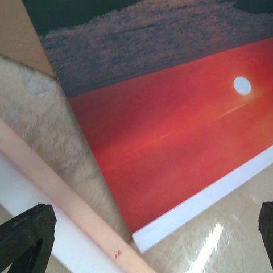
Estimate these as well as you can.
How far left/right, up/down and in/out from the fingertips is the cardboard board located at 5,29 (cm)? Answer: 14.1 cm left, 7.4 cm up and 15.6 cm forward, relative to the hand.
